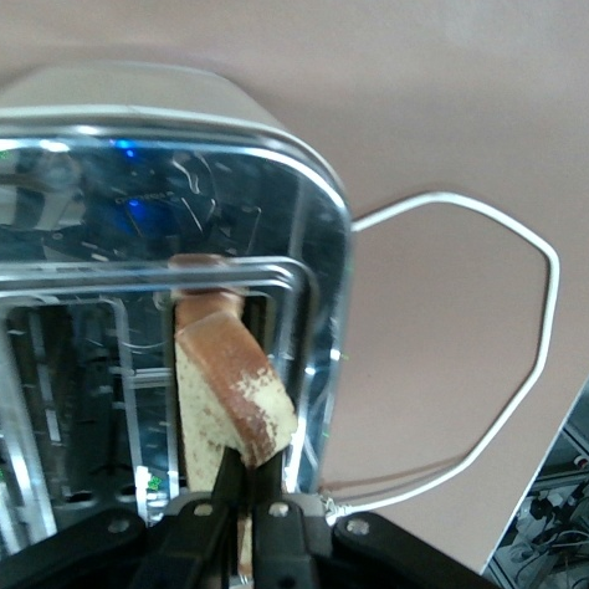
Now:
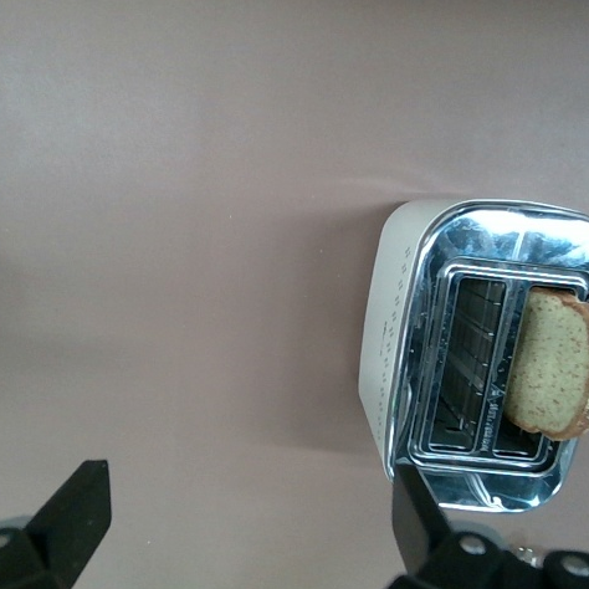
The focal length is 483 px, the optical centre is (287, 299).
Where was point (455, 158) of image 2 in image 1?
out of view
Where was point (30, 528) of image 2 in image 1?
on the gripper
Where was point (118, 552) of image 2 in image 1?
out of view
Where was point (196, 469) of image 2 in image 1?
out of view
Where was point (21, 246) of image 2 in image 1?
out of view
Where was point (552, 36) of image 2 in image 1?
out of view
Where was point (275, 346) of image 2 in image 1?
out of view
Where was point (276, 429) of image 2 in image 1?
out of view
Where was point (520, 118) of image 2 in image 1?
out of view
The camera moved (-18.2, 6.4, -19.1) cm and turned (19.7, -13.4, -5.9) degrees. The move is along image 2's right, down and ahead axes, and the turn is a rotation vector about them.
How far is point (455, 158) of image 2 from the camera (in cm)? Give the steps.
Match in image 1: out of view, so can't triangulate
Depth ≈ 50.4 cm
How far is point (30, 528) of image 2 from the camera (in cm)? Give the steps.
Match in image 1: it moves with the camera, so can't triangulate
Depth ≈ 11.4 cm
